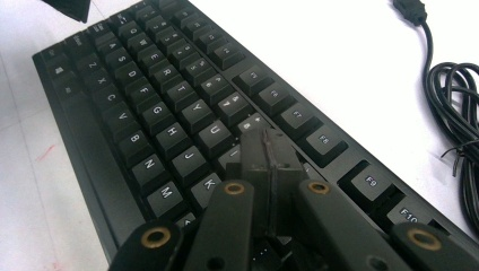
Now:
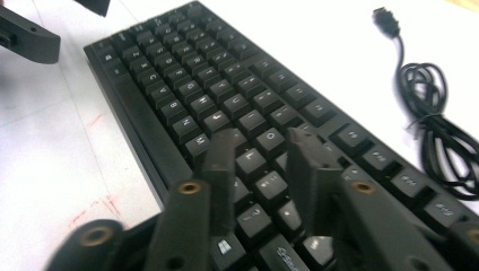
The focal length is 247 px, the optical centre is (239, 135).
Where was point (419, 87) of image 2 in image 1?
[456, 97]
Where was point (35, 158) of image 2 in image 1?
out of view
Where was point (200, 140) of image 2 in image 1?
[167, 191]
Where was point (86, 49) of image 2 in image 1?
[35, 58]
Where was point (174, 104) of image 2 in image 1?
[136, 137]
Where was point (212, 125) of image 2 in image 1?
[183, 169]
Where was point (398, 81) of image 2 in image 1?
[425, 88]
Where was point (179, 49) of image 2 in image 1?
[145, 56]
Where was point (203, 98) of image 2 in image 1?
[173, 128]
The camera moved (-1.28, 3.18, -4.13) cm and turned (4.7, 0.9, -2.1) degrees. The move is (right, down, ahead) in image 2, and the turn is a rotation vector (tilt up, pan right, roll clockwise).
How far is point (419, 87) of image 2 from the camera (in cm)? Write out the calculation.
In image 1: (456, 97)
Lens distortion: small
With the camera's turn undone = (456, 97) rotated by (-4.7, -0.9, 2.1) degrees = (448, 126)
Disparity in y = 126 - 87 = 39 px
Pixels from centre = 126 - 135 = -9 px
Depth = (focal length × move down - pixels from centre × move ahead) / disparity = (247 × 3.18 - (-9) × (-4.13)) / 39 = (785.46 - 37.17) / 39 = 748.29 / 39 = 19.2 cm
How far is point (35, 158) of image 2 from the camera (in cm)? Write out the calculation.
In image 1: out of view, so can't triangulate
Depth ≈ 17.7 cm
